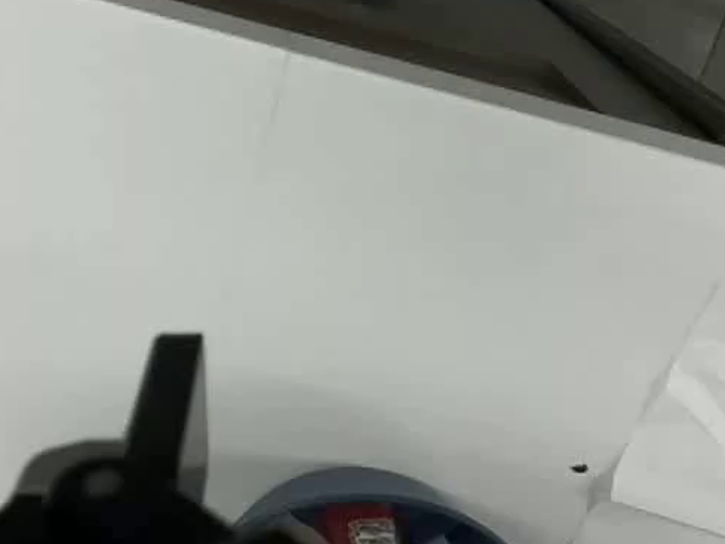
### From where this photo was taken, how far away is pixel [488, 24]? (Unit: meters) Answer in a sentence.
Pixel [488, 24] has a depth from the camera of 1.375 m.

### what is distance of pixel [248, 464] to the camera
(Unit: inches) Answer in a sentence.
The camera sees pixel [248, 464] at a depth of 20.3 in.

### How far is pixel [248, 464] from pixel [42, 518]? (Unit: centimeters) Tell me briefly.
Straight-line distance, pixel [248, 464] to pixel [42, 518]: 41.0 cm.

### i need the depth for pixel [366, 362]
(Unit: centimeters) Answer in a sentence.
The z-distance from the camera to pixel [366, 362] is 49.7 cm.

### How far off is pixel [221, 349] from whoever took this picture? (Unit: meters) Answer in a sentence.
Pixel [221, 349] appears at a camera distance of 0.489 m.

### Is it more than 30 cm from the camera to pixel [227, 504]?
yep

